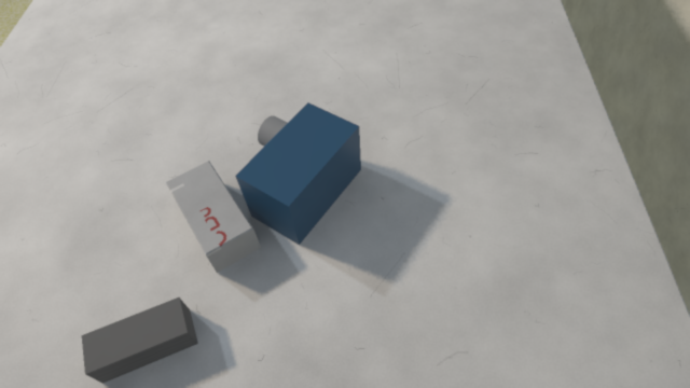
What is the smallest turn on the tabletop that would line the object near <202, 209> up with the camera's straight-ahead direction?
roughly 29°
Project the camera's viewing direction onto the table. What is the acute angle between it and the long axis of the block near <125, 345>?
roughly 71°
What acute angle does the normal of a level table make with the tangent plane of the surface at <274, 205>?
roughly 1°
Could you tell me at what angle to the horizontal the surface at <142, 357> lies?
roughly 89°
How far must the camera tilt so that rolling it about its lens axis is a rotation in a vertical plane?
roughly 55°
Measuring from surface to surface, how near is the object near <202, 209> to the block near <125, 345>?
roughly 2.5 centimeters
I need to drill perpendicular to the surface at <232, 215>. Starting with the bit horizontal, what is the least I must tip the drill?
roughly 90°
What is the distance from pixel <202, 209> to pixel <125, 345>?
roughly 8.3 centimeters
